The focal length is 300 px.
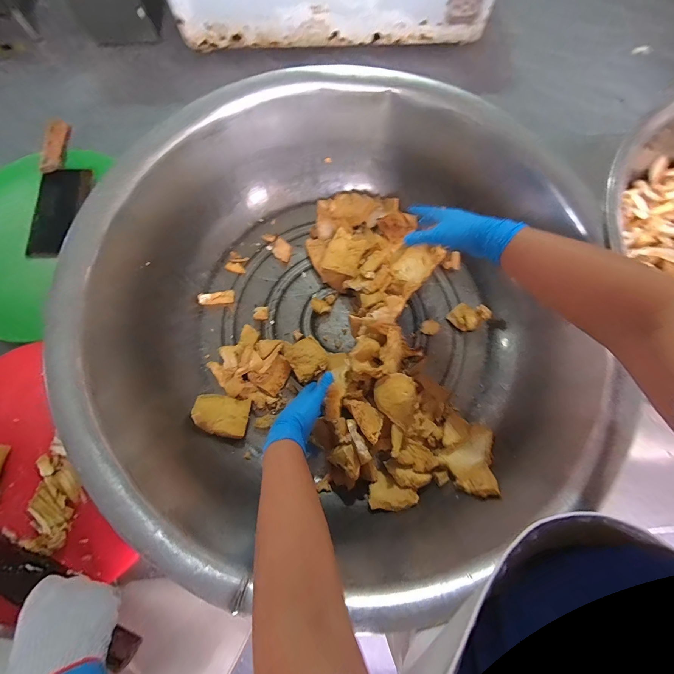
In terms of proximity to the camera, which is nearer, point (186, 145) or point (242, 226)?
point (186, 145)

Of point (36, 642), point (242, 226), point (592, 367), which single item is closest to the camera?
point (36, 642)

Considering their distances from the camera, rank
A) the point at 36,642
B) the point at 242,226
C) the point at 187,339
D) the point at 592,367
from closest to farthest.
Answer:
the point at 36,642 < the point at 592,367 < the point at 187,339 < the point at 242,226

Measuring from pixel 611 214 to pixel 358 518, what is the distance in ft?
1.883

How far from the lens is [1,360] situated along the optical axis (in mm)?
554

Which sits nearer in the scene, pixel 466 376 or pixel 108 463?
pixel 108 463

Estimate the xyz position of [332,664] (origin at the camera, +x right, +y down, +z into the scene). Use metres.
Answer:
(-0.003, 0.238, 0.220)

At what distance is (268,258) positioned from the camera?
60.1 centimetres

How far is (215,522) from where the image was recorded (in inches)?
14.50

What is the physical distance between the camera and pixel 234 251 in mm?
602

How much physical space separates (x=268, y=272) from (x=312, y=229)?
0.129 m

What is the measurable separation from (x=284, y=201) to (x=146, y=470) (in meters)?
0.522

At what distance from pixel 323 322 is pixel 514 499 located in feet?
1.299

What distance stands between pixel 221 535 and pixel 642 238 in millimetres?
806

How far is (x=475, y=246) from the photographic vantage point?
15.81 inches

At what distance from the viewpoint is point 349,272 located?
1.852 feet

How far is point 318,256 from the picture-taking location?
58.8cm

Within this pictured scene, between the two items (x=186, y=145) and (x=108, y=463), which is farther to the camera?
(x=186, y=145)

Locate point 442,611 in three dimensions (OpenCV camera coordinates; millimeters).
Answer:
(101, 262, 289)

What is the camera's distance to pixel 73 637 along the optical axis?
0.311 meters

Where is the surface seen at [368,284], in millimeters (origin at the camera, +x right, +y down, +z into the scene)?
(56, -95, 544)

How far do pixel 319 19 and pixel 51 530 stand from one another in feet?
8.163

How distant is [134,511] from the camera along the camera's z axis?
33.0 centimetres
